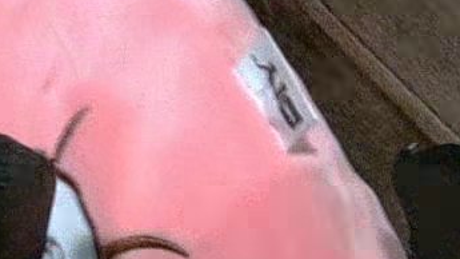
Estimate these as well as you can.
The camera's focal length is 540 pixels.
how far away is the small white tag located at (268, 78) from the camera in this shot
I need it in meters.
It's about 0.124 m away.

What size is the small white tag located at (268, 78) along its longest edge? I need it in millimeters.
Somewhere around 24 mm.

